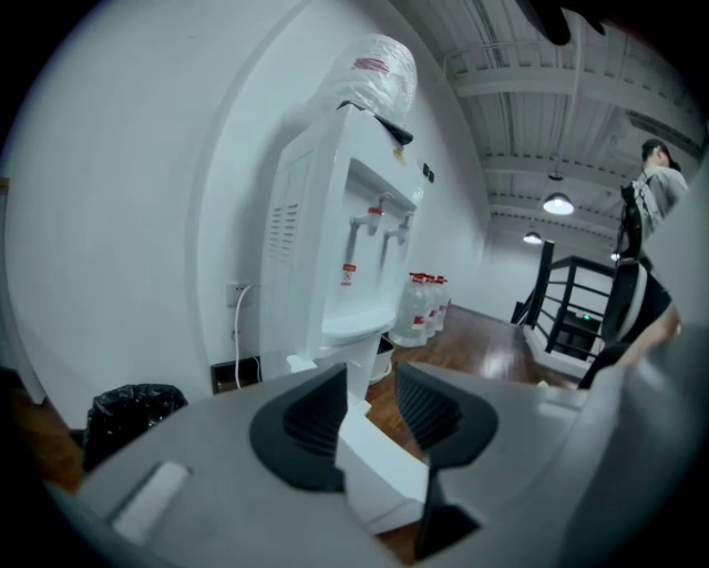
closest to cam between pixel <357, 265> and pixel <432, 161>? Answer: pixel <357, 265>
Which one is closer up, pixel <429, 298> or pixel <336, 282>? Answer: pixel <336, 282>
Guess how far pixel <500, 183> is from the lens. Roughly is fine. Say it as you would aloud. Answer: two hundred fifty-one centimetres
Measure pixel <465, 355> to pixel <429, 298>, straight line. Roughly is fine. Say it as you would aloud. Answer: fifty-five centimetres
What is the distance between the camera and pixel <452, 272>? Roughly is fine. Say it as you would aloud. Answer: two hundred six centimetres
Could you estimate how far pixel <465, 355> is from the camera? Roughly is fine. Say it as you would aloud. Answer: one hundred six centimetres
